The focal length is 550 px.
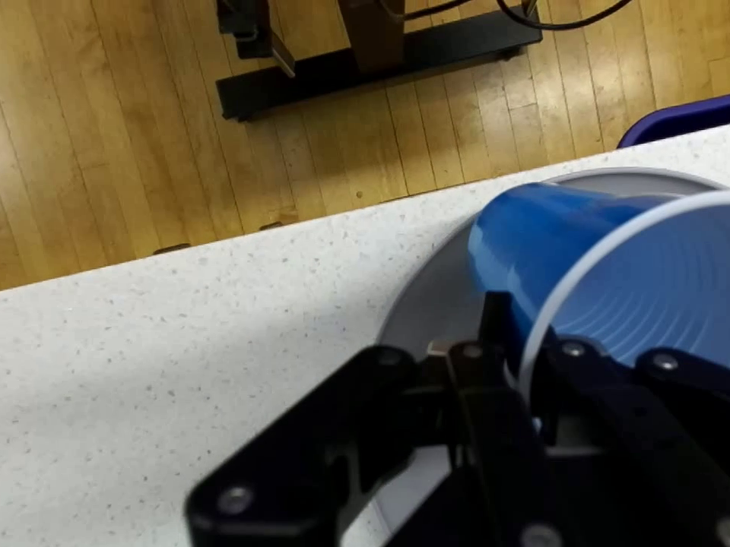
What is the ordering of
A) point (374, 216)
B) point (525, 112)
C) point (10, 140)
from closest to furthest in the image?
point (374, 216), point (525, 112), point (10, 140)

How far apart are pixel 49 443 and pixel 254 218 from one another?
0.87 metres

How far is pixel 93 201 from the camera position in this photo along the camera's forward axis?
1172 mm

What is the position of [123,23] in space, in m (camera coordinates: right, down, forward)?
(-0.470, -0.489, 1.116)

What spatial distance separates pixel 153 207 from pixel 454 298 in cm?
101.1

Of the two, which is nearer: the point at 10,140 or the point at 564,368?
the point at 564,368

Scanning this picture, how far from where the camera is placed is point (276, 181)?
3.752ft

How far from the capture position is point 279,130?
112.8 cm

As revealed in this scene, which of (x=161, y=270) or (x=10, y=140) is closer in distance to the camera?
(x=161, y=270)

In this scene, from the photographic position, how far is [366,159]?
112.6 centimetres

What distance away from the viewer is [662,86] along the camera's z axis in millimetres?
1071

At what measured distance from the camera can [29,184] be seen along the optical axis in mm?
1176

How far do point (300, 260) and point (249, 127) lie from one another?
0.91m

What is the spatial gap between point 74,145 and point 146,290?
1.01 meters

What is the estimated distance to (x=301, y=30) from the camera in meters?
1.09

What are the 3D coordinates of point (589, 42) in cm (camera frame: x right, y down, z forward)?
(44.4, -45.6, 106.4)

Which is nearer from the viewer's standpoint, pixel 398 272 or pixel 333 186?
pixel 398 272

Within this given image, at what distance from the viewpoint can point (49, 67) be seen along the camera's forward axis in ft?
3.73

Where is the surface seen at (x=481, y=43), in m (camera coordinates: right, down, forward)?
(0.215, -0.423, 1.003)

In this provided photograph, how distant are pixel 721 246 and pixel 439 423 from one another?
11.7 cm

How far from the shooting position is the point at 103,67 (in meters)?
1.13

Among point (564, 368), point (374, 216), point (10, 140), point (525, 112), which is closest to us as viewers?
point (564, 368)

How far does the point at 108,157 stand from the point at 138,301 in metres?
0.97
